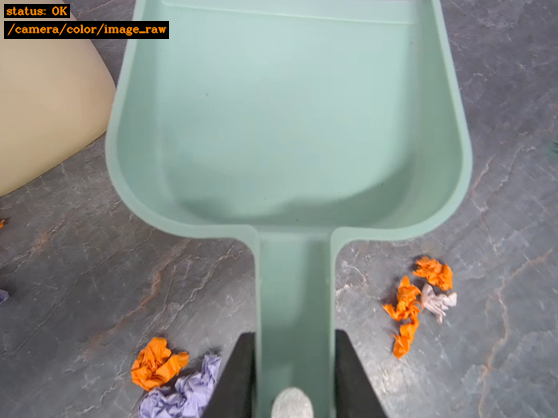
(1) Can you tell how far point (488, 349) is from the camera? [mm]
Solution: 246
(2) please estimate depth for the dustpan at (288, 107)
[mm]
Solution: 132
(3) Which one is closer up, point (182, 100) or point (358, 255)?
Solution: point (182, 100)
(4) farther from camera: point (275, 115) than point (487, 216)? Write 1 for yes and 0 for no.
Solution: 0
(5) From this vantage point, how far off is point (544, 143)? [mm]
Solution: 292
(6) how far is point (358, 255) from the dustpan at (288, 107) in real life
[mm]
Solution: 173
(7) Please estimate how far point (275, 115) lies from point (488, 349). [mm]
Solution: 279
